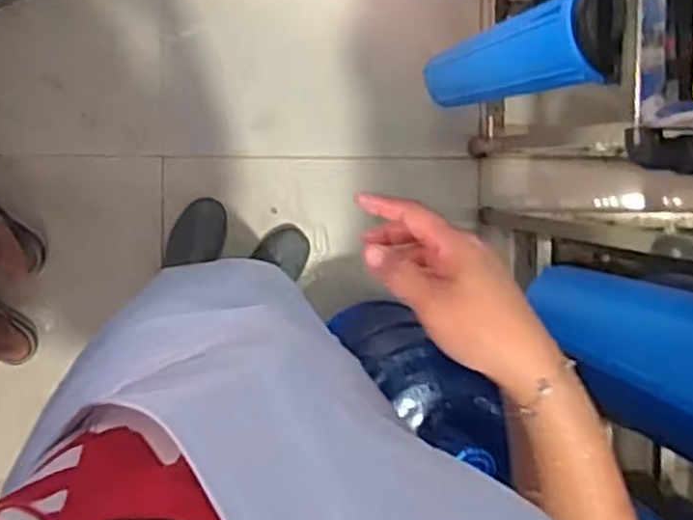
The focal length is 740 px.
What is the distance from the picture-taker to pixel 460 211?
1479 millimetres

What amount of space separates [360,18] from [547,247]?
1.759 ft

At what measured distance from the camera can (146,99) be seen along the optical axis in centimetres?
129.4

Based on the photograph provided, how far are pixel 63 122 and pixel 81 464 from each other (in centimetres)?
116.0

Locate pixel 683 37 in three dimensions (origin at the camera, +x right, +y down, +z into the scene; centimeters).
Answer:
(30.4, -20.9, 71.8)

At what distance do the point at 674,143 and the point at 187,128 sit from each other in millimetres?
834

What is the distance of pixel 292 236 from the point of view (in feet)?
4.51

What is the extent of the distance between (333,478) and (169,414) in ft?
0.20

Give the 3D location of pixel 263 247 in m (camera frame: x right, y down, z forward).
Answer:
(-0.161, -0.027, 1.363)

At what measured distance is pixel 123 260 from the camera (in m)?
1.32

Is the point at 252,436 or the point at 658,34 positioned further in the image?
the point at 658,34

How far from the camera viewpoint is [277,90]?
1344mm

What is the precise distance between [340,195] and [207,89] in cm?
31.6

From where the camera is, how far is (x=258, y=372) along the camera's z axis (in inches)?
12.10

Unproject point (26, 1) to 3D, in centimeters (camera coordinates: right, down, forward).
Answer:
(-57.5, -46.5, 121.8)

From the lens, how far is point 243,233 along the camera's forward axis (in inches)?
53.45

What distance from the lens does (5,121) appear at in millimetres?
1263

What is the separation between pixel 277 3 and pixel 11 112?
1.741 feet

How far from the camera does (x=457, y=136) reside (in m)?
1.44
